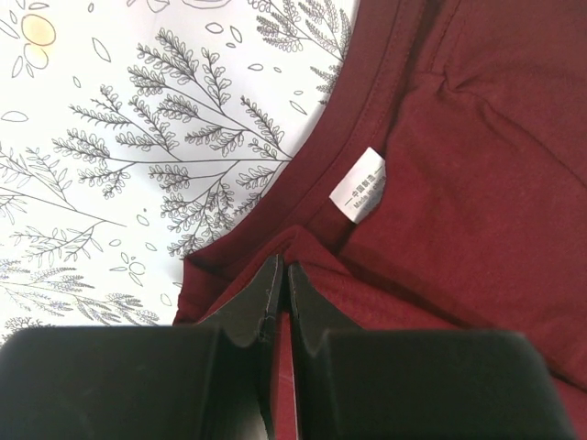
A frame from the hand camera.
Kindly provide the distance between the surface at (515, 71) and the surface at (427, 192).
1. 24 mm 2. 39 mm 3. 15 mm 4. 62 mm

4. 62 mm

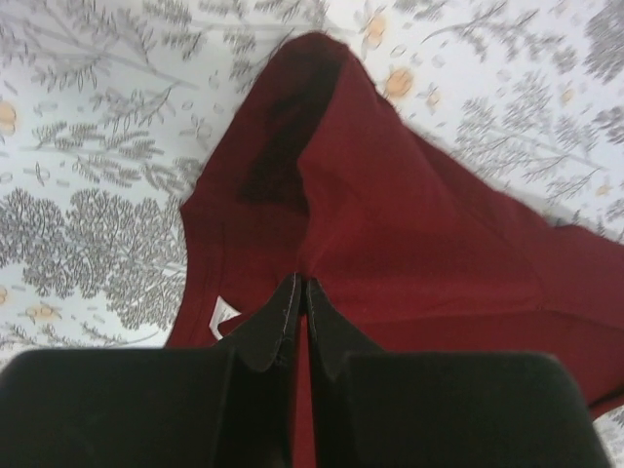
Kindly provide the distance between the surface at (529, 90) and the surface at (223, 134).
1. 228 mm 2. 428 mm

1. 228 mm

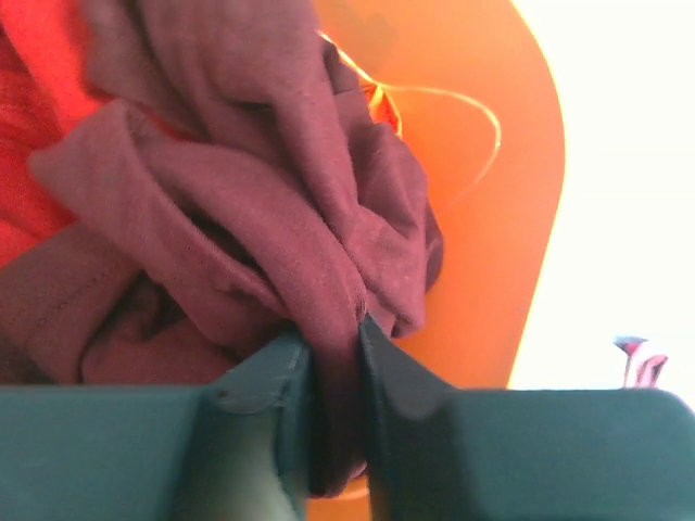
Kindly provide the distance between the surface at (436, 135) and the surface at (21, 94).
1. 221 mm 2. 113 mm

1. 221 mm

